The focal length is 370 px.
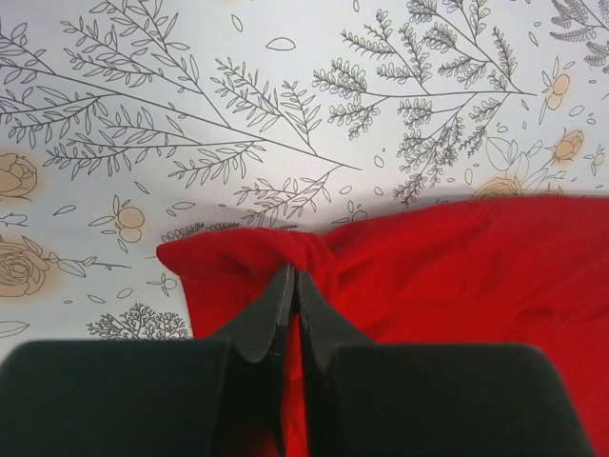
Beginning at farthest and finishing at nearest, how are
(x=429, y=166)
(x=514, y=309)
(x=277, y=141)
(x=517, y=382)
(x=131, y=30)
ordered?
(x=514, y=309)
(x=429, y=166)
(x=277, y=141)
(x=131, y=30)
(x=517, y=382)

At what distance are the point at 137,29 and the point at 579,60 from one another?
208 millimetres

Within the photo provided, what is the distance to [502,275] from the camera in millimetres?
231

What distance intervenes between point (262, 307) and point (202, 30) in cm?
10.2

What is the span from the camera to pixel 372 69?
158 mm

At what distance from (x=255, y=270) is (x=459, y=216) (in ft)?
0.374

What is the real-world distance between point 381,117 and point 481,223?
0.088 metres

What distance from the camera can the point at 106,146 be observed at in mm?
141

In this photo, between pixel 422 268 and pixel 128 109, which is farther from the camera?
pixel 422 268

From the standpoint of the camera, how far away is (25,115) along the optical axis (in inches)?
5.08

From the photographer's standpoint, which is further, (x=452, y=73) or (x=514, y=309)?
(x=514, y=309)

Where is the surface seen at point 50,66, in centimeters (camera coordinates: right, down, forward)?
(-8.4, -5.6, 12.5)

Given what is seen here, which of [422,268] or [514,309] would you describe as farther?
[514,309]

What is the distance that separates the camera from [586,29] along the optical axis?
0.594ft

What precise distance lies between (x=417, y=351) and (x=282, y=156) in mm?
139

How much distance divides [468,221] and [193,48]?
15.9 cm

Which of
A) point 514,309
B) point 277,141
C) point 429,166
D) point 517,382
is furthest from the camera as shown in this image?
point 514,309

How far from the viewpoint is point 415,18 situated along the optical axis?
0.507ft

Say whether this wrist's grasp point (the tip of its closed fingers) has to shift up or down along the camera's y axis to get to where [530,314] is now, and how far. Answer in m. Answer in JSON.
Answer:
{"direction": "down", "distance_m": 0.040}

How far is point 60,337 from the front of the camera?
6.64 inches

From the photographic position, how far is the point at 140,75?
0.134 m

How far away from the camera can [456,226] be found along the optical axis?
0.199m

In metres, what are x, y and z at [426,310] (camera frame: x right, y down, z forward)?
(0.078, 0.048, 0.225)

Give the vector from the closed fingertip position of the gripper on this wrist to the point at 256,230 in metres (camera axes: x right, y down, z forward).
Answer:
(-0.016, -0.018, 0.011)

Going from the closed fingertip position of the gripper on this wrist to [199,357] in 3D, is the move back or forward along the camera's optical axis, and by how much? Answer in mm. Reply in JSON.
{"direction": "back", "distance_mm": 117}

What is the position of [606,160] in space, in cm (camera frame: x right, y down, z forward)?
(18.9, -4.4, 22.5)

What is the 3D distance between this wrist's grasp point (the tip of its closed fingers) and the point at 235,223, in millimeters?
40
